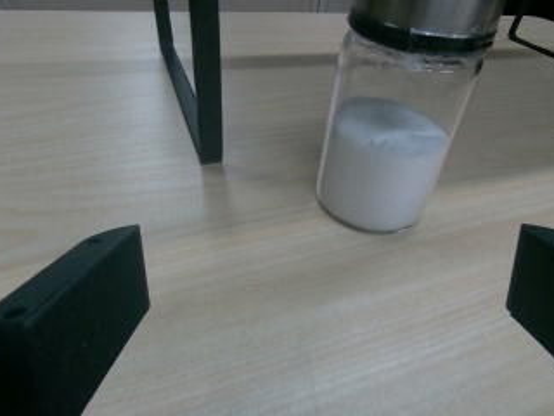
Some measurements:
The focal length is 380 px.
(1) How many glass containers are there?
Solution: There is one glass container.
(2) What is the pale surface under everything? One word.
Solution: Table
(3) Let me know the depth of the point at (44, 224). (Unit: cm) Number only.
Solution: 17.6
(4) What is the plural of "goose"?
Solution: The plural of "goose" is "geese".
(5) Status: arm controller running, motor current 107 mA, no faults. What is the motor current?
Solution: The motor current is 107 mA.
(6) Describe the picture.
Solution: A glass shaker with a metal top, partly filled with white powder or grains, stands on a light wood-grain surface near a black frame, with dark gripper jaws at both sides.
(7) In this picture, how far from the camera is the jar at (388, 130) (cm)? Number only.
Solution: 15.5
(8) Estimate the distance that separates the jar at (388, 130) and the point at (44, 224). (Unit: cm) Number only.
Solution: 16.0
